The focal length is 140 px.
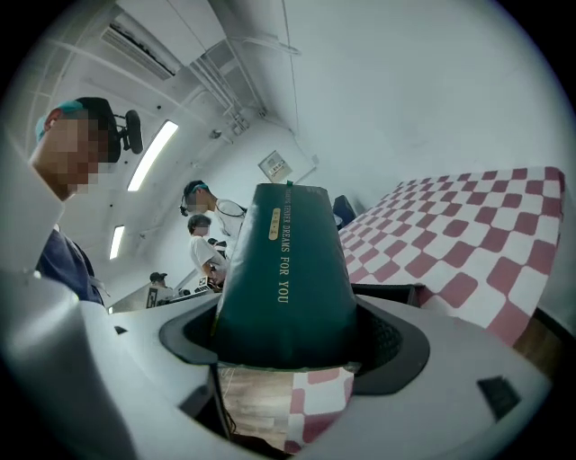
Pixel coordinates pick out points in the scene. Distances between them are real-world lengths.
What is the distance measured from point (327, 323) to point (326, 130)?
5.660 feet

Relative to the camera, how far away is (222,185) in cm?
265.9

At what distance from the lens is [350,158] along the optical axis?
131.1 cm

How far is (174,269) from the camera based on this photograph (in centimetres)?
314.5

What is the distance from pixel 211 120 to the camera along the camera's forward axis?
1735 millimetres

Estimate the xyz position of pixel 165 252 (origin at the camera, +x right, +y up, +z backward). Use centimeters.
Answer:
(-346.7, -69.0, -304.8)

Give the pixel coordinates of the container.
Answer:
[388, 292]

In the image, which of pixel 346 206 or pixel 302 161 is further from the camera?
pixel 302 161

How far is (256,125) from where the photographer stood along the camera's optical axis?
7.671 feet

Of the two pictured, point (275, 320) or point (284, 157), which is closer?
point (275, 320)

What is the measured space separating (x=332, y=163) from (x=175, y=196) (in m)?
3.41

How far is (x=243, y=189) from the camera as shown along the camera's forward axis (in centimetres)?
265.4

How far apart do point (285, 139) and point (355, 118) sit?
6.199ft

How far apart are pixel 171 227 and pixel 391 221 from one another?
13.714 feet

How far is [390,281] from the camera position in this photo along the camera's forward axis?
12.99 inches

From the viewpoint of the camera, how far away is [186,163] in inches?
86.75

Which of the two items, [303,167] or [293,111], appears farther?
[303,167]

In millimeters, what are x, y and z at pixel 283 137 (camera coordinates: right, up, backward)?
(-88, 1787, -2349)

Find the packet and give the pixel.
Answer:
[285, 278]
